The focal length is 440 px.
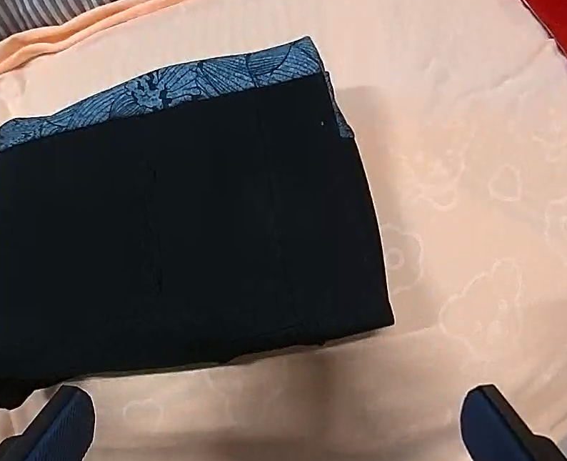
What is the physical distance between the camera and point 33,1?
0.342 meters

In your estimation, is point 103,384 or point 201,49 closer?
point 103,384

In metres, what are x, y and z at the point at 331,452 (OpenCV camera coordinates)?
(0.033, 0.149, 0.269)

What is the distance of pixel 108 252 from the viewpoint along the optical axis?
0.790 ft

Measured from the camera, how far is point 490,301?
279 millimetres

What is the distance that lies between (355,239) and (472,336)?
0.118 metres

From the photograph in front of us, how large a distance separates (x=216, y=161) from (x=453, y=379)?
0.209 meters

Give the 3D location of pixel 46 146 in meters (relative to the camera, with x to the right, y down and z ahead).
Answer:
(-0.157, -0.058, 0.258)

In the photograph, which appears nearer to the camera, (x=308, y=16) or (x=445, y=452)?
(x=445, y=452)

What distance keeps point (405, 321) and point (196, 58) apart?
0.281 meters

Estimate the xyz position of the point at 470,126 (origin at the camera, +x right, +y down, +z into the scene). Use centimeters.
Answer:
(14.7, -8.3, 31.7)

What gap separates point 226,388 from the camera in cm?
27.5

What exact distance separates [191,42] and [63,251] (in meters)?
0.231

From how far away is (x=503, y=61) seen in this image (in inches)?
13.14

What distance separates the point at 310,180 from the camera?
0.806 feet

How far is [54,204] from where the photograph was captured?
249mm

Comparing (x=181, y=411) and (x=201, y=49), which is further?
(x=201, y=49)

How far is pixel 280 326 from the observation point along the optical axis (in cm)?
22.6

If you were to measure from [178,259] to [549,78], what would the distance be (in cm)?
34.8

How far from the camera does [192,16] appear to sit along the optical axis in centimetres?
37.6

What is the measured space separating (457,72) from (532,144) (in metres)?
0.085
